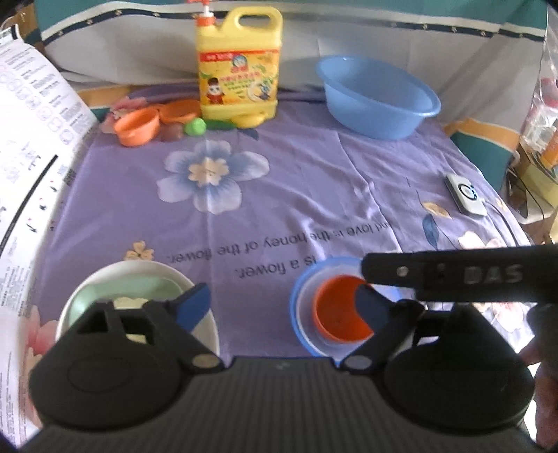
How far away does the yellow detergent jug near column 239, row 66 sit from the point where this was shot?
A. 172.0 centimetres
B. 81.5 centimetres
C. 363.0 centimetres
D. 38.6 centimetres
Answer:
D.
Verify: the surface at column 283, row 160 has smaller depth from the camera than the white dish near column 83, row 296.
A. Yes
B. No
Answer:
B.
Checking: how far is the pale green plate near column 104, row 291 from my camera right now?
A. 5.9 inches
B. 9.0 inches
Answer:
B.
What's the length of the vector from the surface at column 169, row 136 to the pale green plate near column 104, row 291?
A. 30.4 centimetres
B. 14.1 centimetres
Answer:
A.
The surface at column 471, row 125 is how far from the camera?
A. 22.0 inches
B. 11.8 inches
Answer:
A.
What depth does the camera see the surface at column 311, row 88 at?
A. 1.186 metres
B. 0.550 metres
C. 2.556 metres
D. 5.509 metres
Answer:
B.
